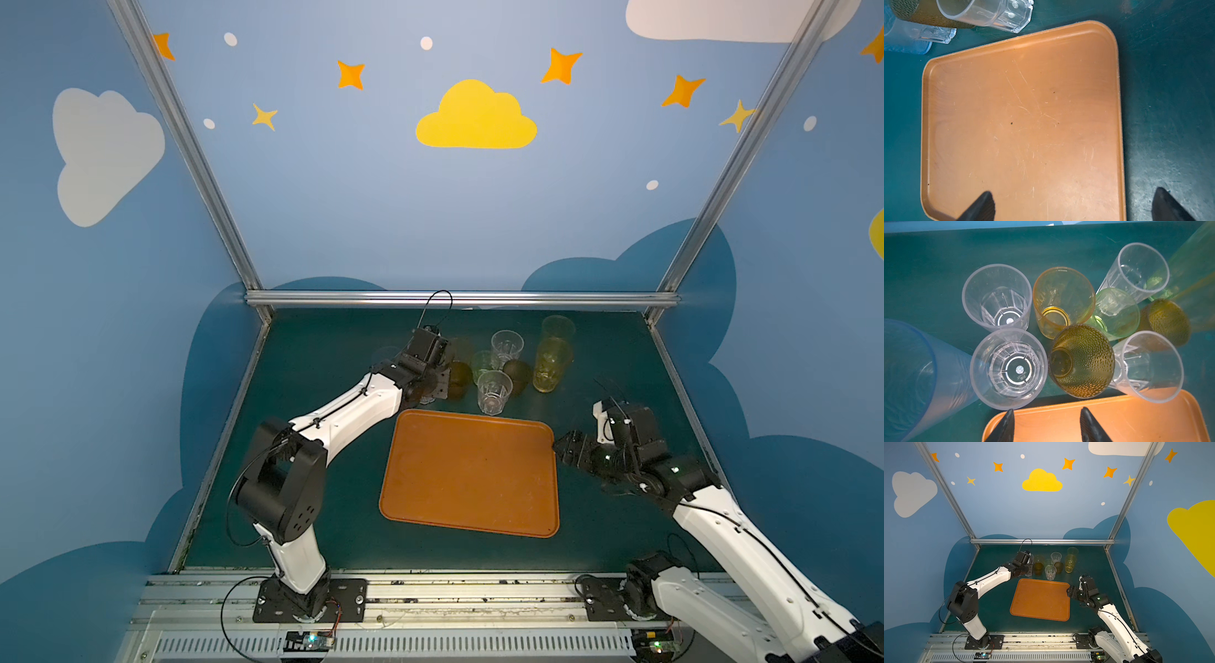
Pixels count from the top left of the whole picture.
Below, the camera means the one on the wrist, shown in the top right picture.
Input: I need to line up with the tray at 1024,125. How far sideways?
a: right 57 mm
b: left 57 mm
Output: b
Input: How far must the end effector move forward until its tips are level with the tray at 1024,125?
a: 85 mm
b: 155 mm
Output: b
